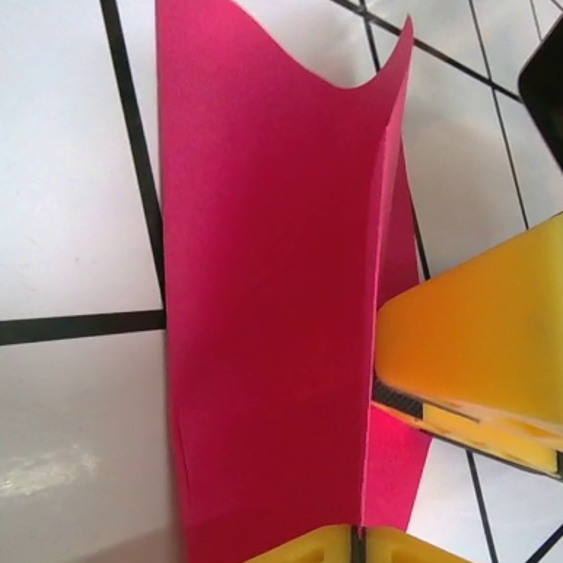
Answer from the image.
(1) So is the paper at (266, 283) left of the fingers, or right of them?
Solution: left
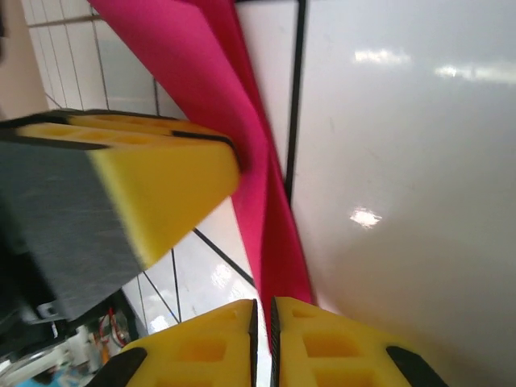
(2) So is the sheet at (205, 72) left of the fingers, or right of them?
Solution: left
